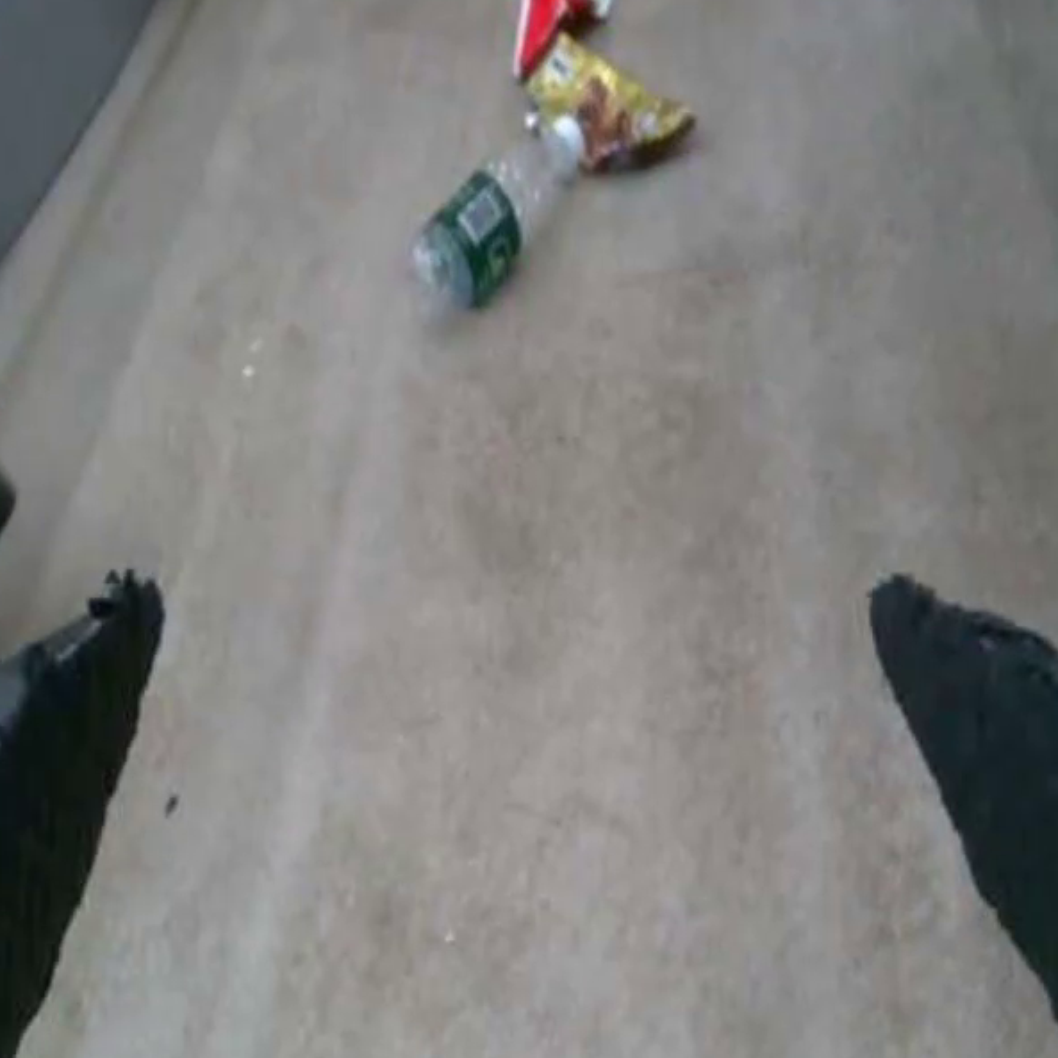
1. Report the longest visible dimension of the bottle. (in mm) Digits only.
171
2. The bottle at pixel x=464, y=252 and the snack wrapper at pixel x=632, y=123: distance, in mm? Digits only.
184
